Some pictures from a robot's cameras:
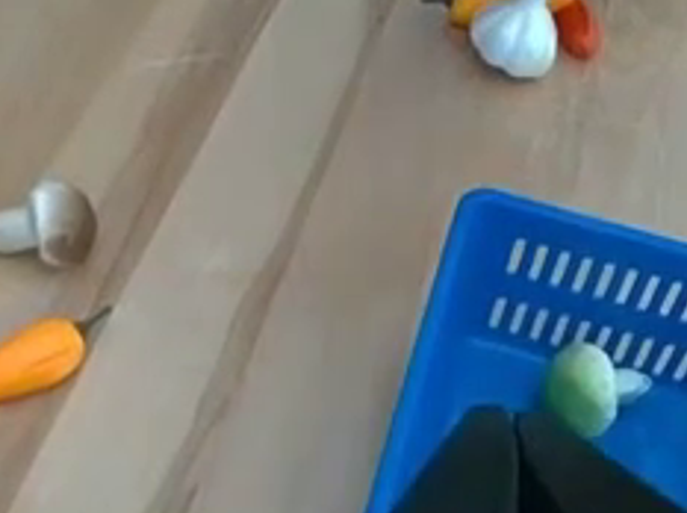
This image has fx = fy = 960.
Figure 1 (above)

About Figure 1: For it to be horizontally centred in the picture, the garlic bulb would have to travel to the left.
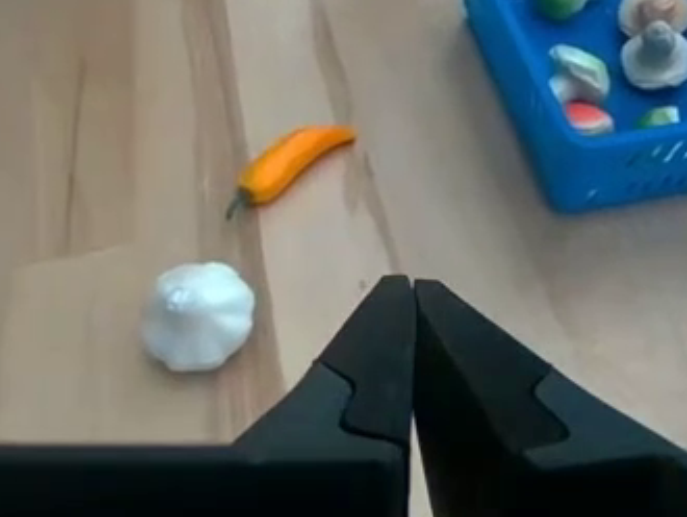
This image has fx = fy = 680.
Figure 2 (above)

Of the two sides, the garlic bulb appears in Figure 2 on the left.
